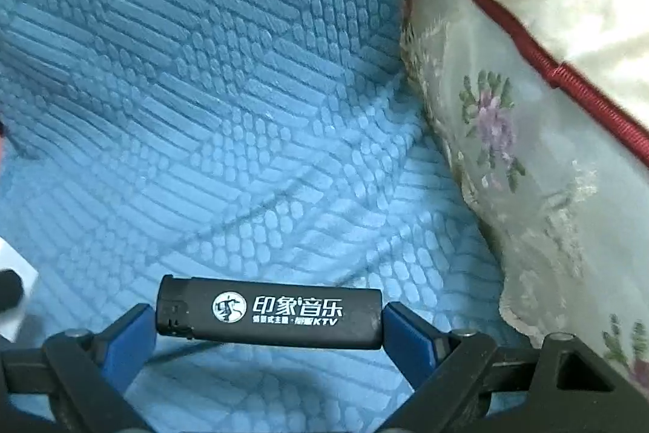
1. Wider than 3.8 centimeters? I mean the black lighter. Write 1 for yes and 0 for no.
0
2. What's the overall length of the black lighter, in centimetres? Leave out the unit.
6.8
